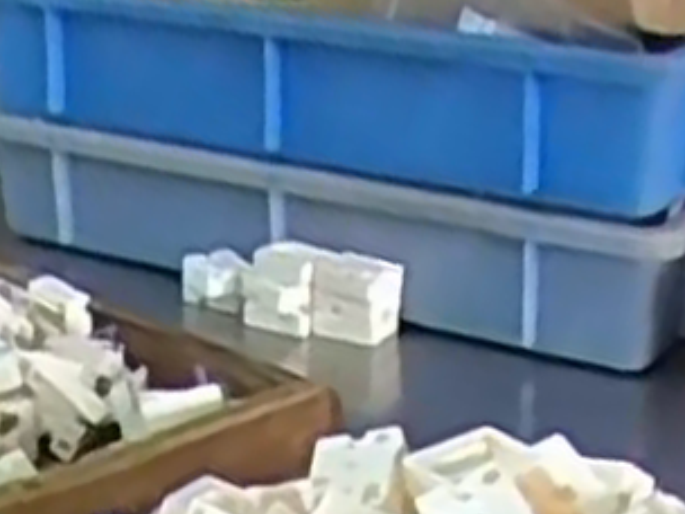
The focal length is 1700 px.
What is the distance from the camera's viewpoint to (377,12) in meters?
0.84

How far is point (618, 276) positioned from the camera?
0.81 meters

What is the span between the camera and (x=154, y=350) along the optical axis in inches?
30.43

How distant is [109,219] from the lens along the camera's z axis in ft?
3.19

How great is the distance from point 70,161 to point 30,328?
0.20m

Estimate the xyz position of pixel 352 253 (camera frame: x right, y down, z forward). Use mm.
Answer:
(5, -2, 884)

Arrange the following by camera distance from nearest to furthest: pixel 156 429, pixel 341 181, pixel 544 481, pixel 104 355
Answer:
pixel 544 481 < pixel 156 429 < pixel 104 355 < pixel 341 181

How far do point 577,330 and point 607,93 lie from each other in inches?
5.53

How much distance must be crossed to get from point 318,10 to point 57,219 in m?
0.23

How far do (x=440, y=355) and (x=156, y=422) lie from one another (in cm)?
24.4

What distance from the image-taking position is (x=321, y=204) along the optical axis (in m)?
0.88

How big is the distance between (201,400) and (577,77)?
21.9cm

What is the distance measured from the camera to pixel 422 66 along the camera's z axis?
0.79m

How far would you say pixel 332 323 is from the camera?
2.850ft

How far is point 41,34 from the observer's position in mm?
955

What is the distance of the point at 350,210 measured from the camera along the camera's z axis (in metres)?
0.87

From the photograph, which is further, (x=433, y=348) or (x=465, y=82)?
(x=433, y=348)

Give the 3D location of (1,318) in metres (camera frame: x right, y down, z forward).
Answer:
(-0.148, 0.027, 0.741)

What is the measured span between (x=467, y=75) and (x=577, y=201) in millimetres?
78

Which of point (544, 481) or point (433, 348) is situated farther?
point (433, 348)

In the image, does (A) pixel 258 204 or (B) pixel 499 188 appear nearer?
(B) pixel 499 188

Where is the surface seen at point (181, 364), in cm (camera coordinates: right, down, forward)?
(-7.2, 4.8, 76.0)

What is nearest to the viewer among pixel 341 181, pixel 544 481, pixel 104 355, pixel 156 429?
pixel 544 481
